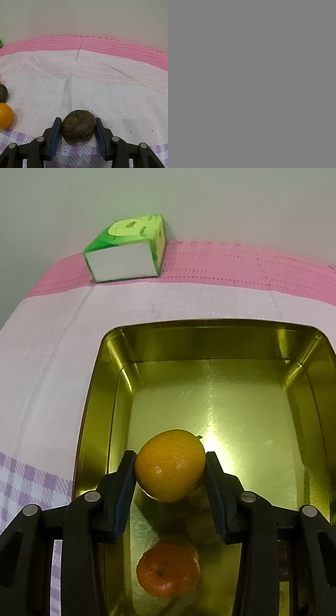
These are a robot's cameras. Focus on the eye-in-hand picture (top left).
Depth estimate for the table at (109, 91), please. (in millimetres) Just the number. 156
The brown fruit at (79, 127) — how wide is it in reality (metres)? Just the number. 0.037
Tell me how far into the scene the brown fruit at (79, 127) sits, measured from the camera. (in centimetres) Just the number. 9.1
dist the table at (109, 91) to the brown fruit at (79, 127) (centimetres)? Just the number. 9.2
